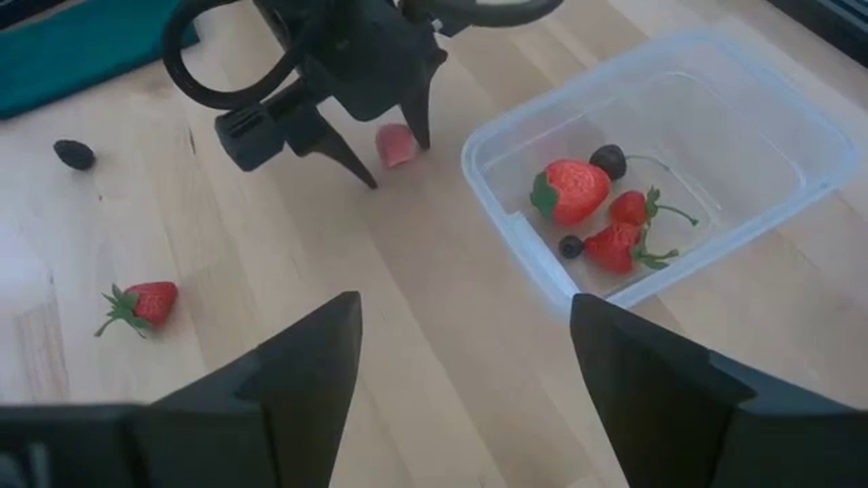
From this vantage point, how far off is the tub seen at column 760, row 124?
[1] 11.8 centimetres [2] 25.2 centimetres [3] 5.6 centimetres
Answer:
2
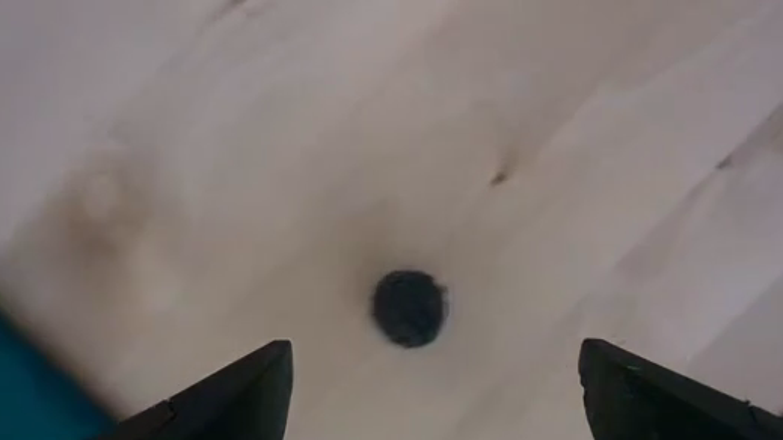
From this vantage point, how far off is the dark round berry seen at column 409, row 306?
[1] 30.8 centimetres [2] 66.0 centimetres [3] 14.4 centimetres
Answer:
3
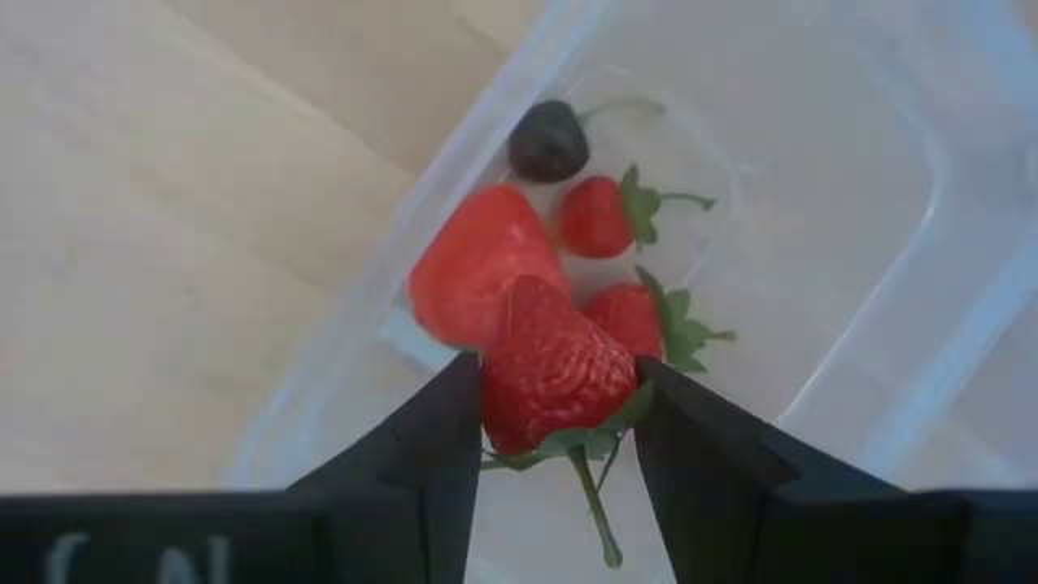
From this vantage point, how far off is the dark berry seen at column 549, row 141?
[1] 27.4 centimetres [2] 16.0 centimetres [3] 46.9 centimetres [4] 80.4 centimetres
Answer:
2
